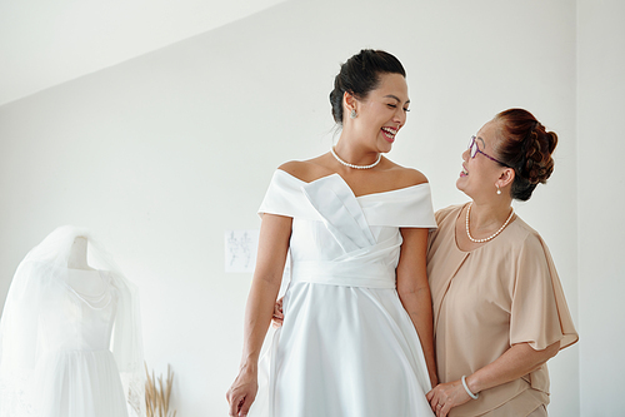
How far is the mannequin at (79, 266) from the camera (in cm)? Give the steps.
Endpoints: (75, 238), (98, 296)
Physical span ~ 33.6 cm
Span in pixels = sqrt((98 - 75)**2 + (296 - 238)**2) = 62 px
Focal length ~ 540 px
Distance from the camera = focal length * physical span / span in pixels = 540 * 33.6 / 62 = 292.6 cm
